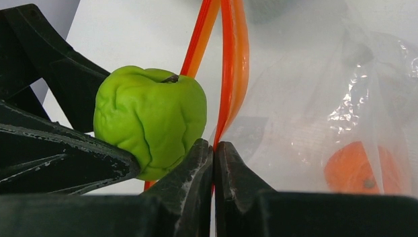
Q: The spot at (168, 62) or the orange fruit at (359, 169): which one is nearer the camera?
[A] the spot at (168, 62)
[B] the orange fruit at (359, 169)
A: B
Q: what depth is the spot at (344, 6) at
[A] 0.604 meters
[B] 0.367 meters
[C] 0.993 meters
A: B
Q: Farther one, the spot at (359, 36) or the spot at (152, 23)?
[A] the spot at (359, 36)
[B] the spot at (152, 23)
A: B
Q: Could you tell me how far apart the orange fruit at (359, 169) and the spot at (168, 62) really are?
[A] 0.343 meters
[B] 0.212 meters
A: A
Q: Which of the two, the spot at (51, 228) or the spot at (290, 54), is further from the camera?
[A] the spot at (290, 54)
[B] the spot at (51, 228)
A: A
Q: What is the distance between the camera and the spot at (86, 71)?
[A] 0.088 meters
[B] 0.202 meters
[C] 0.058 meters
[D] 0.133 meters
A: B
